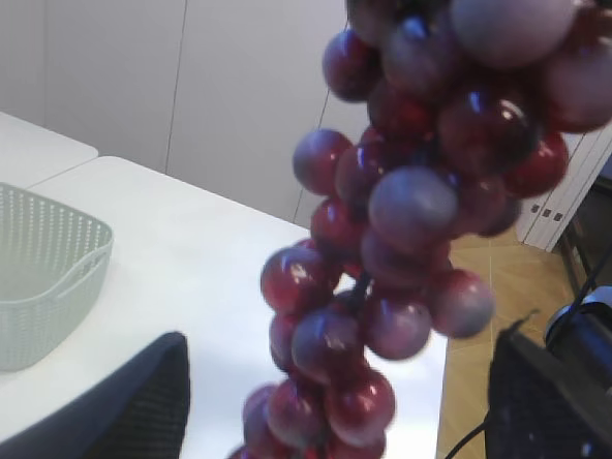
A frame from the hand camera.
[request] What's the horizontal offset of the grape at (320, 149) from the tool tip in this view in centimetres? Reply in plain English.
[reply] Probably 0.5 cm left.
[request] Still short of the grape at (320, 149) after the jaws advance 4 cm straight ahead?
[reply] No
